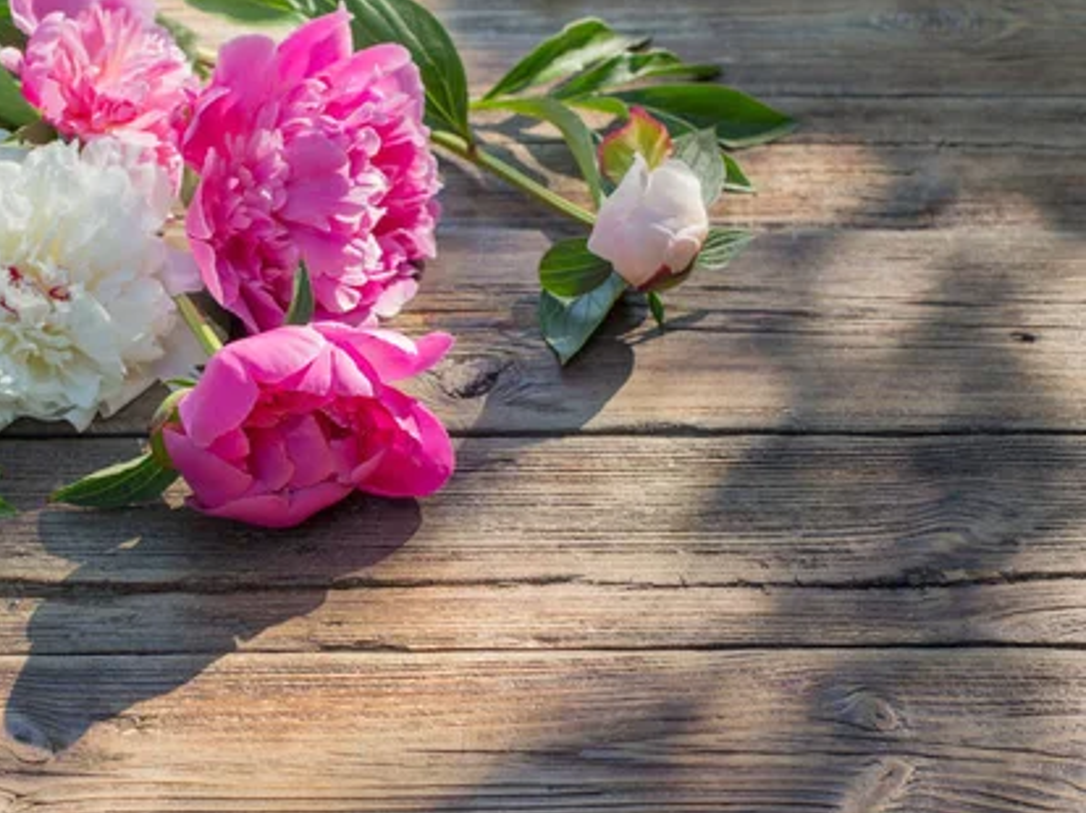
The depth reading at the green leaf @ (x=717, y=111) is 115 cm.
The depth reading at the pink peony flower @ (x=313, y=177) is 97 cm.
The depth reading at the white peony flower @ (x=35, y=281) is 97 cm.
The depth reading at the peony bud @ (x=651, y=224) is 101 cm.
